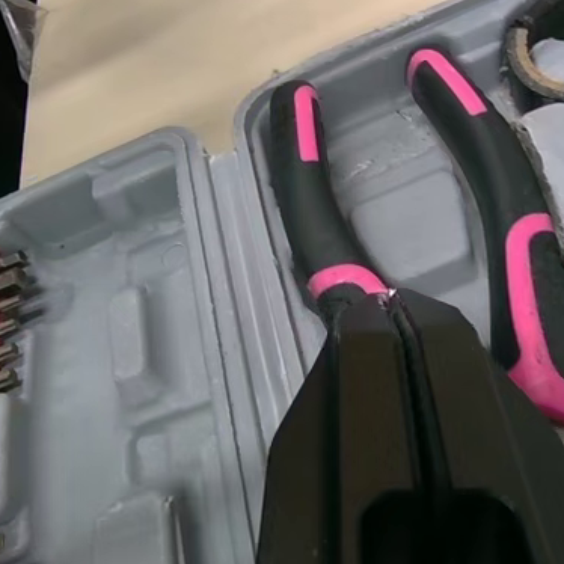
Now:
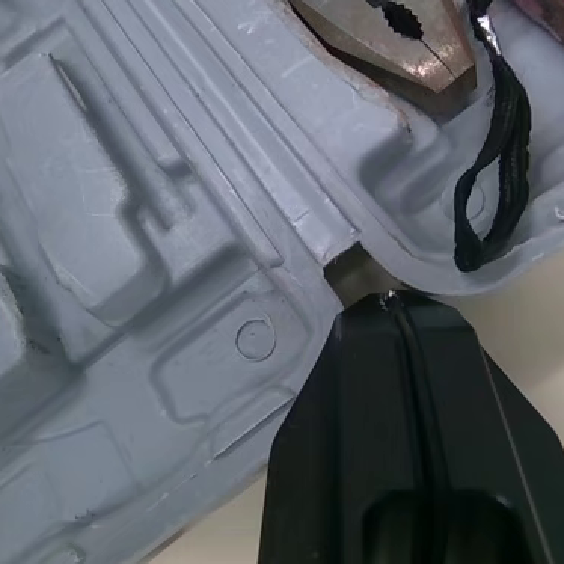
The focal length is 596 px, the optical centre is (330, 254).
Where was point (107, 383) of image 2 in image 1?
out of view
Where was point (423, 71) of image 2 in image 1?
out of view
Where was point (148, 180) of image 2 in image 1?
out of view
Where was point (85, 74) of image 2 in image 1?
[206, 530]
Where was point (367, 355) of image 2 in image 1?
on the gripper
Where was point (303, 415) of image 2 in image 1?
on the gripper
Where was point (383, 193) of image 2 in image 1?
out of view
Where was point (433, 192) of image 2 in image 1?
out of view
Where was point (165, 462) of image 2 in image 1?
out of view
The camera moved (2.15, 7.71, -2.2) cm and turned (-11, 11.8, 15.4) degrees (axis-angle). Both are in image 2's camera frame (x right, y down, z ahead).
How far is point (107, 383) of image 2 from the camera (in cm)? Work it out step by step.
Match in image 1: out of view, so can't triangulate
Estimated depth: about 11.3 cm
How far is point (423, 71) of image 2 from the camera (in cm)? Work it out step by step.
Match in image 1: out of view, so can't triangulate
Estimated depth: about 11.0 cm
